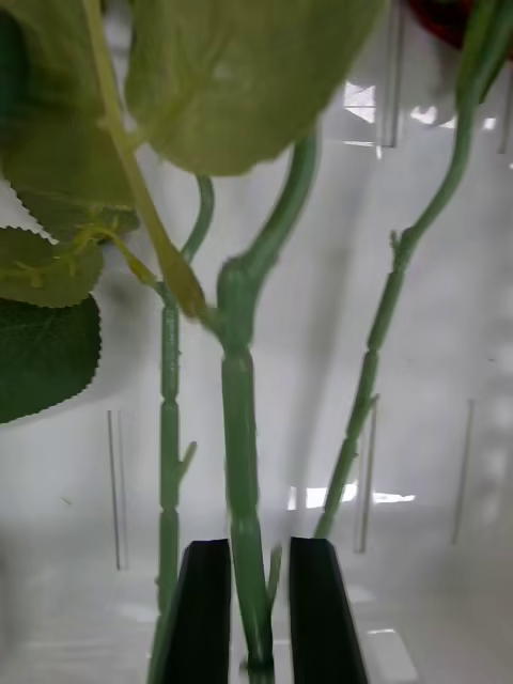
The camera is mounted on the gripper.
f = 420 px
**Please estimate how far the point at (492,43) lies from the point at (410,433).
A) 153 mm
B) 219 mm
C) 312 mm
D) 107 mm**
A

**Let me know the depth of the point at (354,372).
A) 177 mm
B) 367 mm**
A

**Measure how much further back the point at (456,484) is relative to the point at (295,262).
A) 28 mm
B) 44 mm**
A

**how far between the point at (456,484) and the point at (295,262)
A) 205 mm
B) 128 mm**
B

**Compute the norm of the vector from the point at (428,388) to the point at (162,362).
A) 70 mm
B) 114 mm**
B

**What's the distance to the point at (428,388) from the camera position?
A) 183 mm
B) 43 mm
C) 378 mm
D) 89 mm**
A

